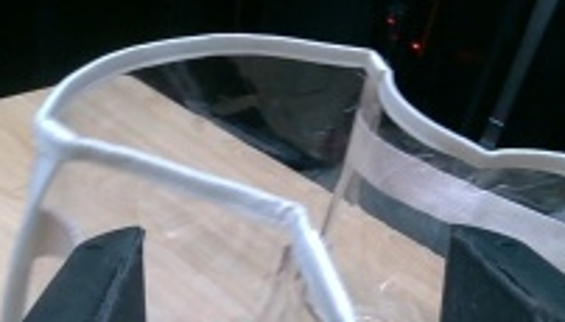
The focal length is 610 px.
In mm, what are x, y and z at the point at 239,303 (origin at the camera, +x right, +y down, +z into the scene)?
(-33, 106, 444)

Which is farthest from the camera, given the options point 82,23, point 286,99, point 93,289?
point 82,23

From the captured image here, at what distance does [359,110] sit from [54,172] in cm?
18.1

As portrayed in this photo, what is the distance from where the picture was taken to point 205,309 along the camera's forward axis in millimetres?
432

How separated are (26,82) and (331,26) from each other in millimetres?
788

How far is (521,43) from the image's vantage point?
1930 millimetres

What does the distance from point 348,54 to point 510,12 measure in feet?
4.551

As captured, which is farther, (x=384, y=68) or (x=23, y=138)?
(x=23, y=138)

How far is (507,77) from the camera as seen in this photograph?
6.475 feet

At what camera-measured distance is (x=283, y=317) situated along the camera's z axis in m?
0.438

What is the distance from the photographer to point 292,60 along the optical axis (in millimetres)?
324

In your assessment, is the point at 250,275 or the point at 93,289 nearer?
the point at 93,289

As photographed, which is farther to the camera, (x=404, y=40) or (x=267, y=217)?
(x=404, y=40)

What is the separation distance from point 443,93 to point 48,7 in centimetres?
116.7

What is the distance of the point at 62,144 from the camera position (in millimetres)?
207

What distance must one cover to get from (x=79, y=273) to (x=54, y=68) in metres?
1.620

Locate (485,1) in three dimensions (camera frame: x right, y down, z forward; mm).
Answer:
(541, -424, 1723)

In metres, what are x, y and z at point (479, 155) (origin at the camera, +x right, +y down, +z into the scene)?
(0.088, -0.002, 0.282)

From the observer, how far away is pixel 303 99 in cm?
33.9

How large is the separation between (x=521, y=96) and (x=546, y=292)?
203.4 cm

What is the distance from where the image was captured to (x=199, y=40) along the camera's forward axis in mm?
308

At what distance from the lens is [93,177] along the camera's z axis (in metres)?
0.219

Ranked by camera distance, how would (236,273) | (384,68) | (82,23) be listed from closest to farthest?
(384,68)
(236,273)
(82,23)
